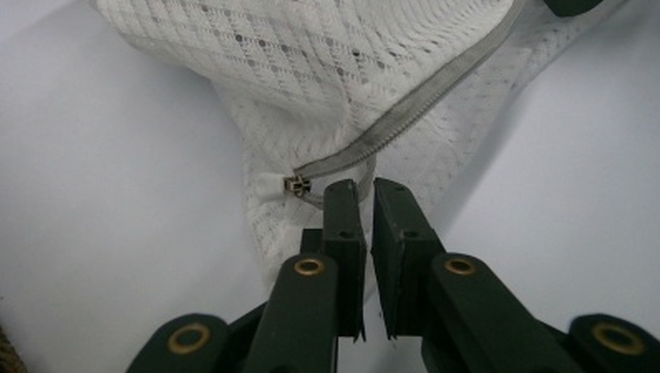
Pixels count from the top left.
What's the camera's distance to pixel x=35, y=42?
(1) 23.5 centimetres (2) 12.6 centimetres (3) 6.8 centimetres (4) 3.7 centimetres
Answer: 1
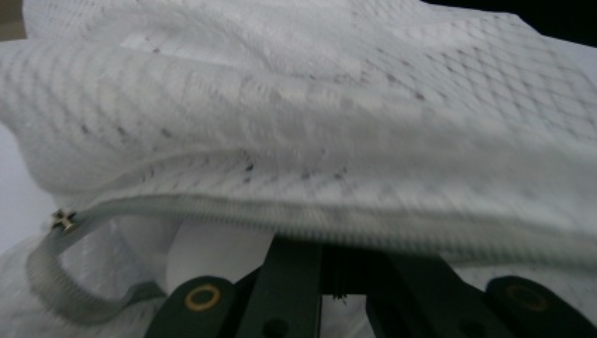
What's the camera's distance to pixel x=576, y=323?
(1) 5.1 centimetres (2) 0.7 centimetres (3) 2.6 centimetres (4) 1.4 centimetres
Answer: 1
